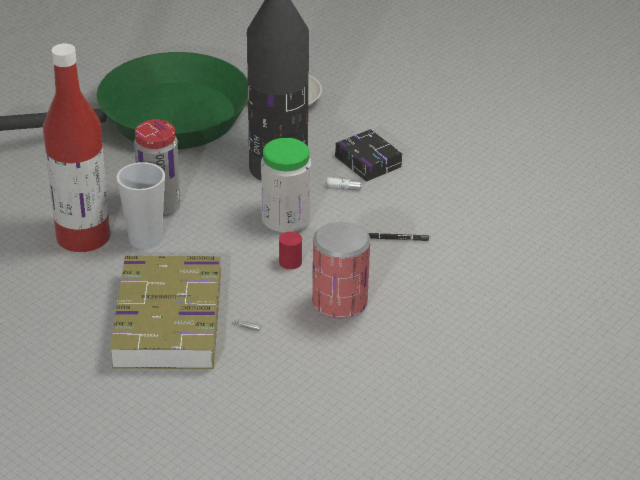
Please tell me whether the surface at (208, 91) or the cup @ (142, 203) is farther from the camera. the surface at (208, 91)
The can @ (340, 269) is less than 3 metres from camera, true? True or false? true
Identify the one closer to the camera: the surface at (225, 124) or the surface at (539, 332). the surface at (539, 332)
